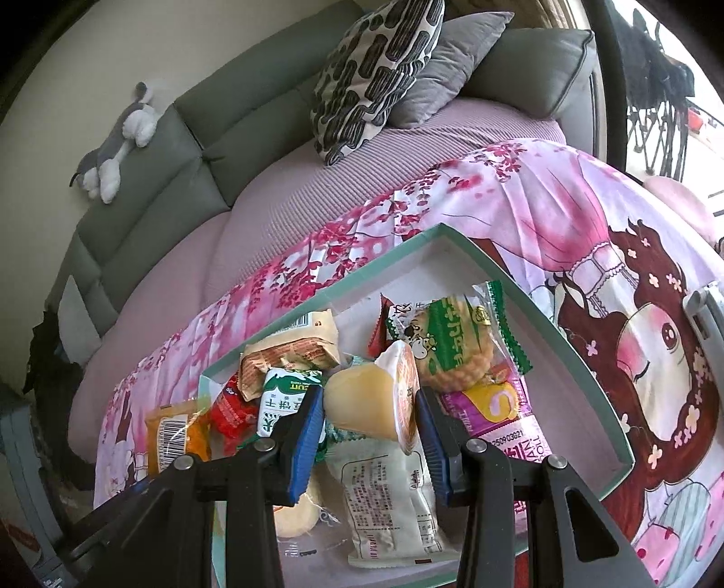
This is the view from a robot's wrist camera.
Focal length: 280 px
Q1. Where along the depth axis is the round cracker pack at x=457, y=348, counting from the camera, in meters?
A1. About 0.136 meters.

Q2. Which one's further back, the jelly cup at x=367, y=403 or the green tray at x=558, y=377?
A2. The green tray.

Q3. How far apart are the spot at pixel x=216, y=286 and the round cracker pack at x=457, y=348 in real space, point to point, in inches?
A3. About 17.7 inches.

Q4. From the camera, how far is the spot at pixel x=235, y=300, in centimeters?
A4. About 35.4 centimeters.

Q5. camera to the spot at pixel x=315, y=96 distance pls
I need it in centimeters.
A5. About 42.7 centimeters.

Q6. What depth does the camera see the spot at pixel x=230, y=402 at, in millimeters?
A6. About 191 millimeters.

